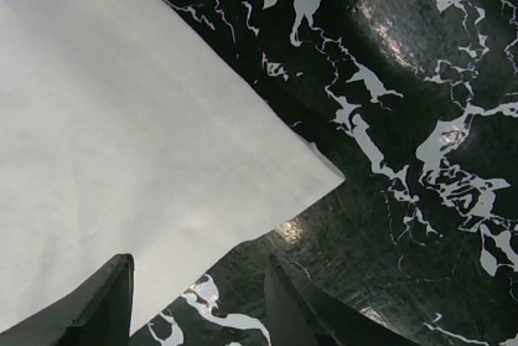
side-to-side offset of the white cloth @ (x=31, y=122) from fingertips
Give it in metres.
Answer: left by 0.078
How far does the TCP still need to travel forward to reach the level of the white cloth @ (x=31, y=122)? Give it in metres. Just the number.
Answer: 0.094
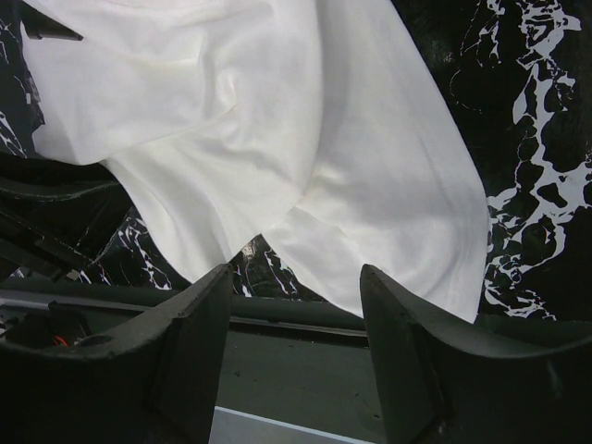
side-to-side offset of the white cloth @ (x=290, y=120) from fingertips
Give it in metres.
Answer: left by 0.003
How far does the TCP still need to travel forward to reach the level of the white cloth? Give it in metres. Just the number.
Answer: 0.110
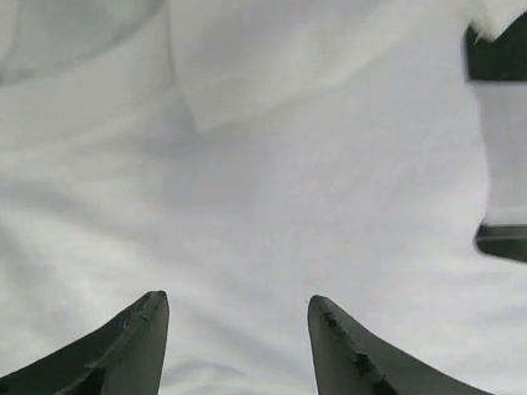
side-to-side offset of the white cloth @ (x=72, y=190) from fingertips
Give it in metres.
Answer: left by 0.062
How far does the TCP still need to travel forward to reach the level of the white cloth @ (x=72, y=190)? Give it in metres. Just the number.
Answer: 0.049
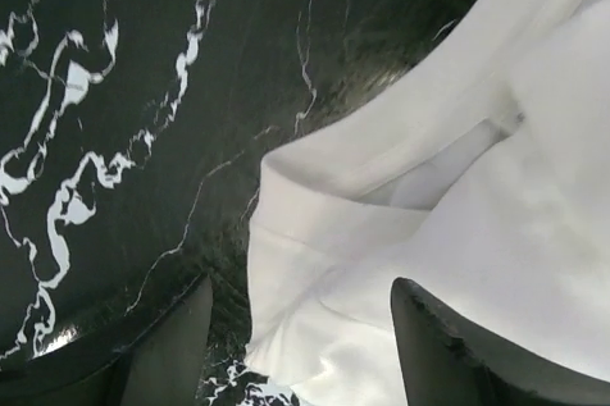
side-to-side offset of the white cloth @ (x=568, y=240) from fingertips
Give it in metres.
Answer: right by 0.091
How far does the TCP still need to travel forward to reach the level of the white cloth? Give it in metres. Just the number.
Answer: 0.026
